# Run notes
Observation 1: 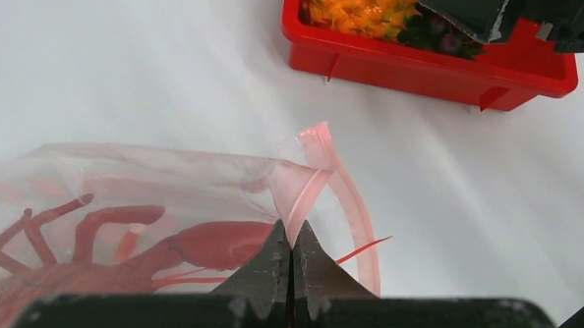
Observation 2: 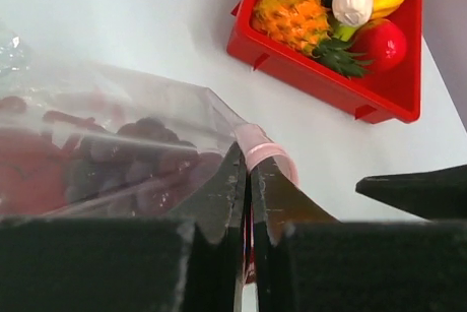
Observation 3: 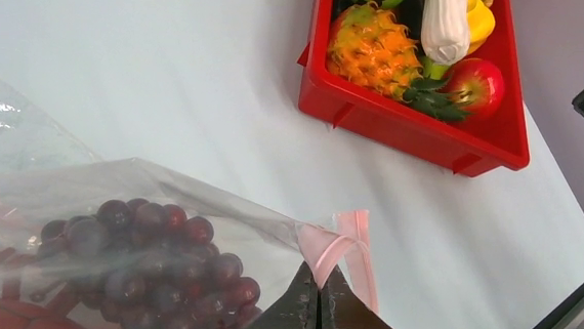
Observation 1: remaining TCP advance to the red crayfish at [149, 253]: 7 centimetres.
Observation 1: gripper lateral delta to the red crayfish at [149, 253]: 12 centimetres to the left.
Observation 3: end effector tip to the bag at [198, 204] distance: 22 centimetres.
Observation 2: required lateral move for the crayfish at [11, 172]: Left.
